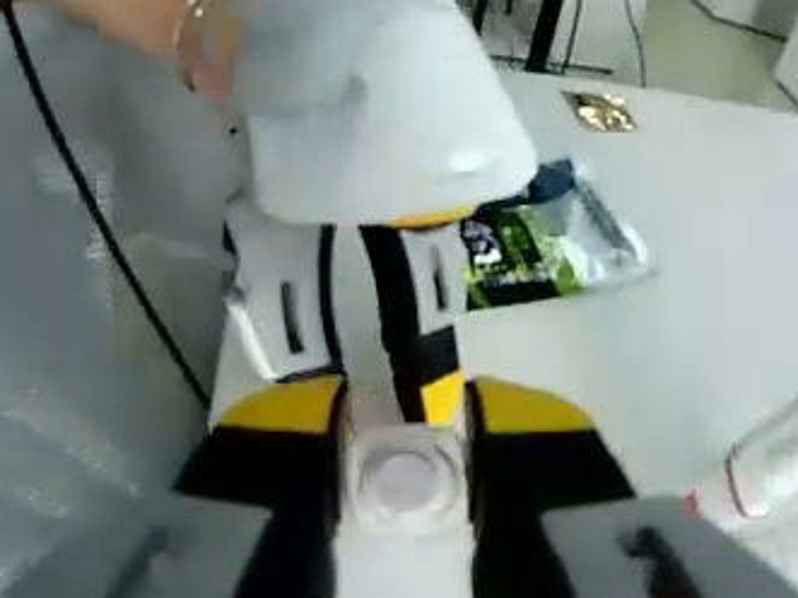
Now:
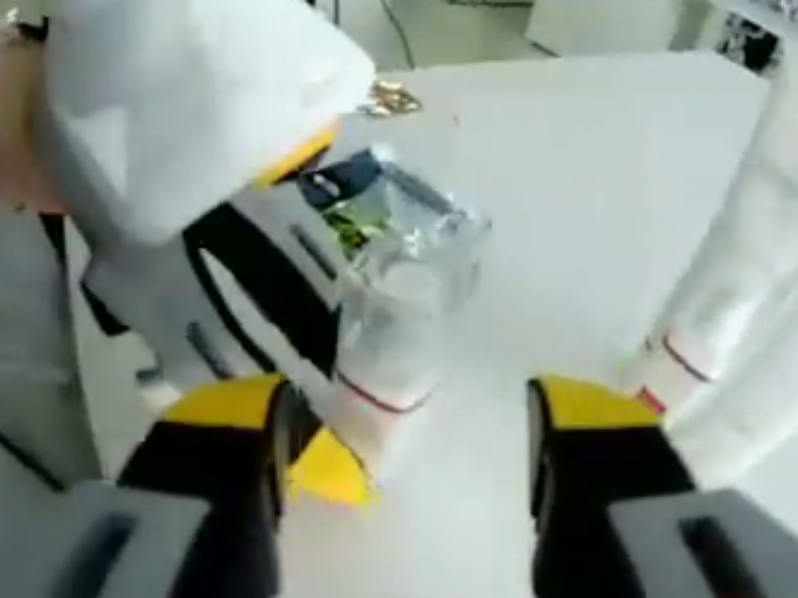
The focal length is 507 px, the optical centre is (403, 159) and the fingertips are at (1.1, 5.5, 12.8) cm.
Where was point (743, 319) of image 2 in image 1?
out of view
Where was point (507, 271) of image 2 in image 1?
[656, 326]
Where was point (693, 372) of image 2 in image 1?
[737, 503]
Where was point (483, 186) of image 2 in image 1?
[663, 229]
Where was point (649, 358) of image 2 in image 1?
[715, 470]
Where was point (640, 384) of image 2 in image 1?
[691, 489]
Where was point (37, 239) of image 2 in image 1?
[228, 145]
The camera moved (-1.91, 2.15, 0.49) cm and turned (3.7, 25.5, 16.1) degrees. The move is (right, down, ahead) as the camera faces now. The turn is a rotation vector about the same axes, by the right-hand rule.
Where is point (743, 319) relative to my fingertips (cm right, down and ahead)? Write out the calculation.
In image 1: out of view, so can't triangulate
Depth by eye ~ 13.5 cm
Right of the camera ~ 11.4 cm
Down from the camera ~ 5.4 cm
From the fingertips = (right, down, depth) - fingertips = (11.4, 5.4, 13.5) - (1.1, 5.5, 12.8) = (10.3, -0.1, 0.7) cm
Is that point where the fingertips would close? no
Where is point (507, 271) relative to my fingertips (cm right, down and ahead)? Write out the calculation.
In image 1: (656, 326)
Lens distortion: too large to triangulate
Depth by eye ~ 30.3 cm
Right of the camera ~ 6.4 cm
Down from the camera ~ 6.9 cm
From the fingertips = (right, down, depth) - fingertips = (6.4, 6.9, 30.3) - (1.1, 5.5, 12.8) = (5.3, 1.4, 17.5) cm
Is that point where the fingertips would close? no
